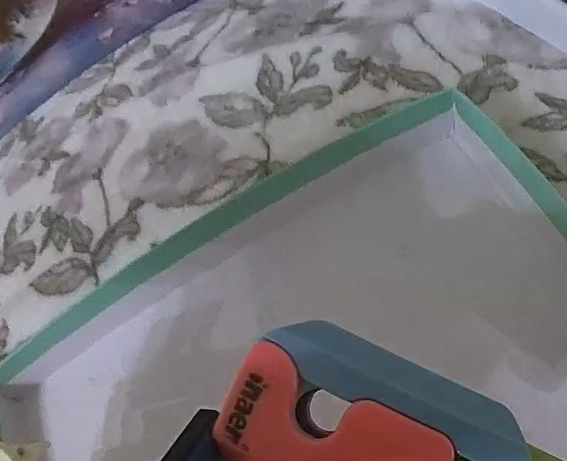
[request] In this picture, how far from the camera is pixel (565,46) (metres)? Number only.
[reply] 0.223
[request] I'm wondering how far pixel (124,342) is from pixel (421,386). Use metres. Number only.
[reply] 0.171
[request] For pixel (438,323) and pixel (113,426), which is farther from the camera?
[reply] pixel (113,426)
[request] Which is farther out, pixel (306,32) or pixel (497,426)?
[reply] pixel (306,32)
